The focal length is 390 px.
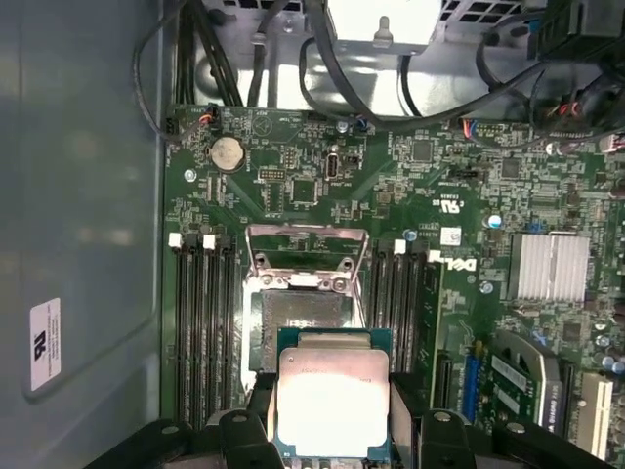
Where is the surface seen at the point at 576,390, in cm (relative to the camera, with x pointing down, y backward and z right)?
(10.2, -25.9, 18.0)

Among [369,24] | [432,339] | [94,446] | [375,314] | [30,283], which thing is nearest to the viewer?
[30,283]

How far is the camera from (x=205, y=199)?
0.247 metres

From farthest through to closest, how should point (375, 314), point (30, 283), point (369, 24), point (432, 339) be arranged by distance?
point (375, 314) > point (432, 339) > point (369, 24) > point (30, 283)

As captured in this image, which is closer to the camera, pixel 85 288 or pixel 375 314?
pixel 85 288

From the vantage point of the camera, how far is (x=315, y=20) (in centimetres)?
16.9

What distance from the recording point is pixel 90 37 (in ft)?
0.509

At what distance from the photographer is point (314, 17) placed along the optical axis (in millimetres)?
169

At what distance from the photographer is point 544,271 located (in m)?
0.244

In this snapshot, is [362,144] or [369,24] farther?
[362,144]

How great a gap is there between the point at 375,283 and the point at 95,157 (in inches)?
6.74

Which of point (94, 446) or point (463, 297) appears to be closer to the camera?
point (94, 446)

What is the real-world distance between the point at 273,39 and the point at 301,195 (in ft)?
0.346

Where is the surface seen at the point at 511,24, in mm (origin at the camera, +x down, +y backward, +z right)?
(-140, -248, 130)

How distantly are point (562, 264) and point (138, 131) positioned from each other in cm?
26.6

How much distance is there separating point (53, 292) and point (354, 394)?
12.0cm

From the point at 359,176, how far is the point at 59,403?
19.3 centimetres

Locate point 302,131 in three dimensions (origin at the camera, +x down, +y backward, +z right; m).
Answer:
(-0.069, -0.245, -0.005)

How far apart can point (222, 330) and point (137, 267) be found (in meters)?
0.068

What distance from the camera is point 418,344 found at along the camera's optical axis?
250 mm

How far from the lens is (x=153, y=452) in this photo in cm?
9.5

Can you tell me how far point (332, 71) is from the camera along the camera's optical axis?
0.182 meters

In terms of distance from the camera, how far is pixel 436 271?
0.227m
